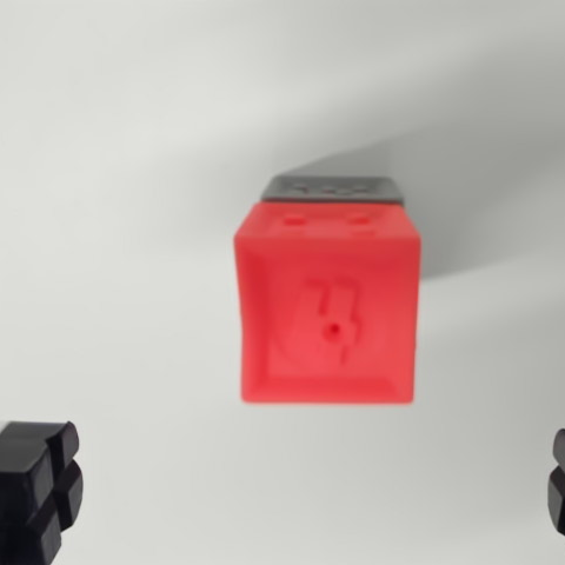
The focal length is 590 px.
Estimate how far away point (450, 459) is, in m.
0.316
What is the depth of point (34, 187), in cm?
27.4
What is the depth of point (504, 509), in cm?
32.5
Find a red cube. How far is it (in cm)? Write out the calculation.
Pixel: (327, 271)
Edges: (241, 303), (417, 303)
Span in the image = 417 − 241 = 176 px
Actual span ≈ 5.2 cm
Depth = focal length × actual span / span in the image = 590 × 5.2 / 176 = 17.4 cm
